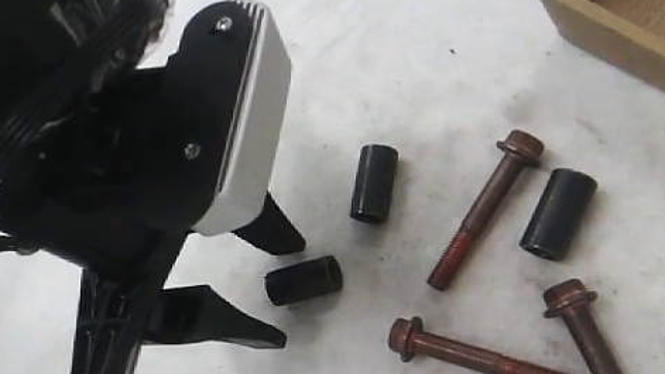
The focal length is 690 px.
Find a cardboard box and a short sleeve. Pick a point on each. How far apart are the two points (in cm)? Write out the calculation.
Cardboard box: pixel (621, 33), depth ~ 25.0 cm
Short sleeve: pixel (304, 280), depth ~ 32.2 cm
Offset across the image ~ 14.1 cm
Depth offset = 32.2 - 25.0 = 7.2 cm
Distance = sqrt(offset across the image**2 + depth offset**2) = sqrt(14.1**2 + 7.2**2) = 15.8 cm
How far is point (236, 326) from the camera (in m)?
0.29
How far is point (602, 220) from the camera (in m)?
0.28
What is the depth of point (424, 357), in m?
0.30
